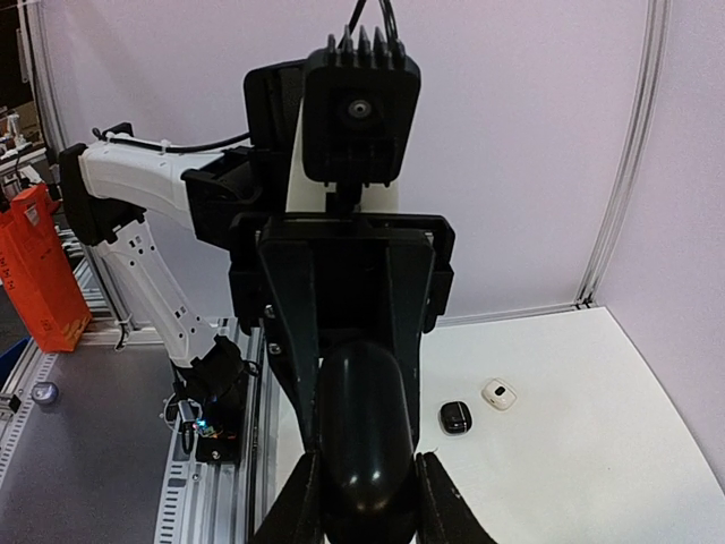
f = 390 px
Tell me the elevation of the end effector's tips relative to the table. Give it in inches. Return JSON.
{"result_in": 16.5}
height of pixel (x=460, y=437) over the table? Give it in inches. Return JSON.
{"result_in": 0.0}
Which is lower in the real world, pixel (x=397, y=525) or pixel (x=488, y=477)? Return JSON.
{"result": "pixel (x=488, y=477)"}
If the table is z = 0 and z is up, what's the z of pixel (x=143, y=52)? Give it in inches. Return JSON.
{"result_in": 20.4}
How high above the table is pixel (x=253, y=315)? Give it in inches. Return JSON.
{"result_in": 15.5}
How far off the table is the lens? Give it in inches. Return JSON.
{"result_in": 20.3}
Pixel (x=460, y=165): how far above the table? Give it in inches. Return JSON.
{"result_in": 11.6}
